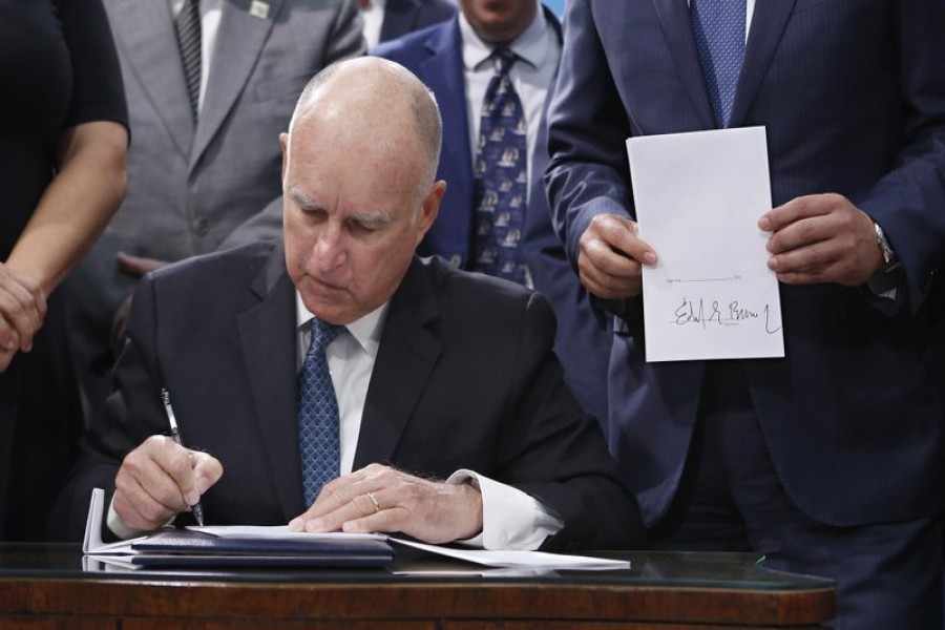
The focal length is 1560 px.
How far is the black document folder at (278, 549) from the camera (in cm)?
187.7
